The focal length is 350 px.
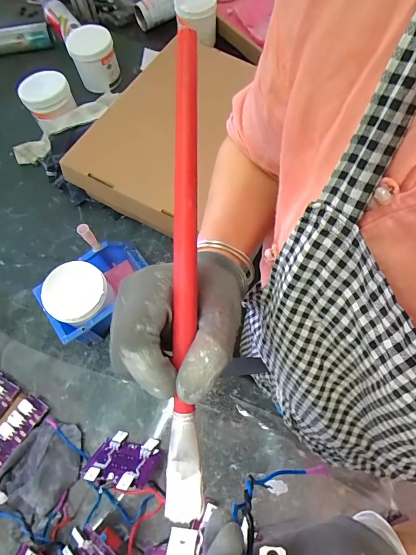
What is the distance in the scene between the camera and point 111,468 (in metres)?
0.484

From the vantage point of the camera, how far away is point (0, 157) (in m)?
0.756

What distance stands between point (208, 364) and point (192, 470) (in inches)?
2.76

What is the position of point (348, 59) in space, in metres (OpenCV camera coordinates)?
(0.072, -0.112, 0.178)

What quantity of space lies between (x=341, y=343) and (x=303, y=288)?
0.046 metres

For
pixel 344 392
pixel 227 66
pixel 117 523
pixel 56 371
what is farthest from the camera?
pixel 227 66

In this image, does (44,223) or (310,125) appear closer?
(310,125)

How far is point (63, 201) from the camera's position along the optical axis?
0.705m

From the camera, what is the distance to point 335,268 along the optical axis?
20.9cm

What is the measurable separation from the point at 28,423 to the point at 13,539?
0.149 m

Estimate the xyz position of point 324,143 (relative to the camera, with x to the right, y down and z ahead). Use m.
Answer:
(0.069, -0.079, 0.204)

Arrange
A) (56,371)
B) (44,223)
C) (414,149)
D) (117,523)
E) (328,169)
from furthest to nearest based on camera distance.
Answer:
(44,223), (56,371), (117,523), (328,169), (414,149)

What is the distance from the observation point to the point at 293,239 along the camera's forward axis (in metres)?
0.229

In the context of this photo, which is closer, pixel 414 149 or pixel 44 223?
pixel 414 149

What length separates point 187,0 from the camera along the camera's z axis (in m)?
0.798

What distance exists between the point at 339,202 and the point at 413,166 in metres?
0.038

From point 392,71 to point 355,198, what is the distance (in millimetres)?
58

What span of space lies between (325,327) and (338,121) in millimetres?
132

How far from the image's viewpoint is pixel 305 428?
430mm

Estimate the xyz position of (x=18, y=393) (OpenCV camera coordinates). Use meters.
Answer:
(-0.306, 0.188, 0.560)

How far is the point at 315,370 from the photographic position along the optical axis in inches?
10.39

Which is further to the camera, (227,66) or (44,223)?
(227,66)

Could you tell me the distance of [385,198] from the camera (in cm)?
17.4
